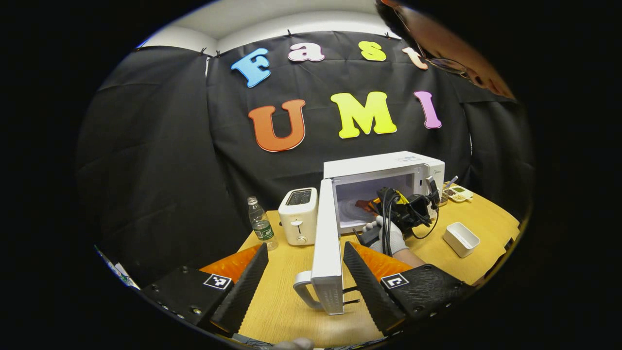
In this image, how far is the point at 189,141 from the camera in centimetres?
57.7

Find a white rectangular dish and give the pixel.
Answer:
(460, 239)

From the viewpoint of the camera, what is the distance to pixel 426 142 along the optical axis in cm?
71.2

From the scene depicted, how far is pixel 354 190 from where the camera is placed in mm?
626

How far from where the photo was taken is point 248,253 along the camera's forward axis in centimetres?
11.4

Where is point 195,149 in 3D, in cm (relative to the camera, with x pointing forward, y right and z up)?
(60.6, -56.8, 15.7)

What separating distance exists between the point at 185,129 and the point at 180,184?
30.9cm

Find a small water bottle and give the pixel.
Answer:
(260, 228)

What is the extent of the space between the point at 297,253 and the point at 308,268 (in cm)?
8.4

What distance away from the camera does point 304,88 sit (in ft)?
2.30

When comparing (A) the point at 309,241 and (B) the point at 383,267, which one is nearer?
(B) the point at 383,267

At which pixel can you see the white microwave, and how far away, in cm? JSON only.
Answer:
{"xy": [384, 167], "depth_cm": 41.1}

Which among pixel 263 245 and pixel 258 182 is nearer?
pixel 263 245

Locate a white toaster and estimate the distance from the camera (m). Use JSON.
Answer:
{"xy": [298, 215], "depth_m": 0.429}

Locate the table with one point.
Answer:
[286,311]

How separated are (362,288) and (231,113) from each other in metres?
0.91

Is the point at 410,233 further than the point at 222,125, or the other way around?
the point at 222,125

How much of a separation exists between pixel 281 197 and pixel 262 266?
0.69 metres

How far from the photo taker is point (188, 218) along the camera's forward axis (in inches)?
21.80

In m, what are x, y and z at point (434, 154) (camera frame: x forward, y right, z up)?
(0.723, 0.766, 0.161)

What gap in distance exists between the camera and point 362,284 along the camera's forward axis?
0.08 meters

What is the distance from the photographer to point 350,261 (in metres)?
0.12
